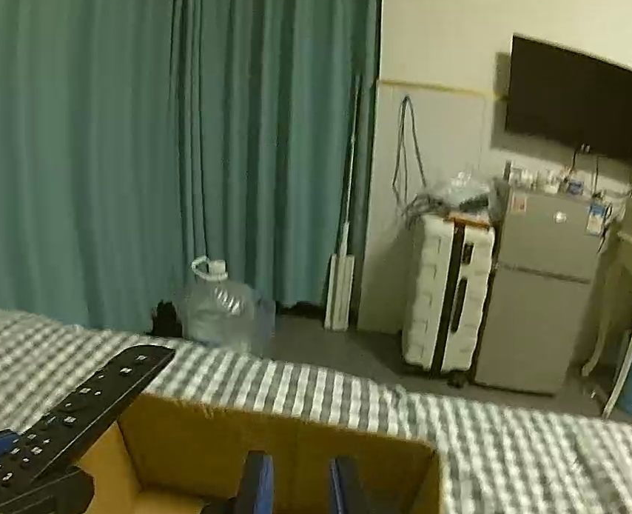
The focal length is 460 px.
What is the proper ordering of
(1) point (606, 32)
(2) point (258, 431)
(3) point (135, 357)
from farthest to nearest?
(1) point (606, 32) → (2) point (258, 431) → (3) point (135, 357)

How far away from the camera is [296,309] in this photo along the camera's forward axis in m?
2.270

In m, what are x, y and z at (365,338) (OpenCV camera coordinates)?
(0.225, 0.368, 2.050)

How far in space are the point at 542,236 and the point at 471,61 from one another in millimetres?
801

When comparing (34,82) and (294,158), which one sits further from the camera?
(294,158)

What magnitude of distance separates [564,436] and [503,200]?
128.4 cm

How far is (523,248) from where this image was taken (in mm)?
1509

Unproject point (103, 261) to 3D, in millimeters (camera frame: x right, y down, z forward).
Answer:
(-786, -7, 1578)

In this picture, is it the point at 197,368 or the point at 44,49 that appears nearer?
the point at 197,368

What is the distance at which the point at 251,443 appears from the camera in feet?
0.825

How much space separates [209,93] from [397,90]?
0.846 metres

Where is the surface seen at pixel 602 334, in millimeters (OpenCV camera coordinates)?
(1275, 281, 1730)

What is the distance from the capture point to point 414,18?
1.754m

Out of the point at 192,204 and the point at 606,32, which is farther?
the point at 192,204

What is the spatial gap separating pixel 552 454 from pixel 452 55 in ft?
5.828

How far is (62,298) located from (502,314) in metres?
1.548

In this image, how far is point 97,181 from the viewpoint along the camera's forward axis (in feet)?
4.906

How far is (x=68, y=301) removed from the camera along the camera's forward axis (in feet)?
4.562

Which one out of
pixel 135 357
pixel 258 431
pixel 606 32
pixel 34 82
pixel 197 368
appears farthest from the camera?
pixel 606 32

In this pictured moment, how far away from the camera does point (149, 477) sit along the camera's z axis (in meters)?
0.284

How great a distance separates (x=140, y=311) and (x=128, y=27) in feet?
3.936

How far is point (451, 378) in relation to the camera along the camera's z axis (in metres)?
1.667

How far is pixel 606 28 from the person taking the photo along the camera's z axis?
4.998 ft
